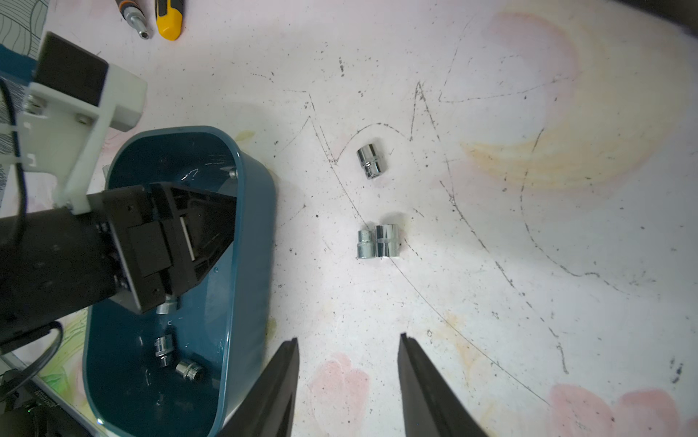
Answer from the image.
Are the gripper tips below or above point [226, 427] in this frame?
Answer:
above
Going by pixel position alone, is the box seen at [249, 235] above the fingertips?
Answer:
yes
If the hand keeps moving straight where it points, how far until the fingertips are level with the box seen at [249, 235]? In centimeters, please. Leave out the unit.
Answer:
10.7
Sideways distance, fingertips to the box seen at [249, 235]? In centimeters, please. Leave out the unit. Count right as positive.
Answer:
-7.9
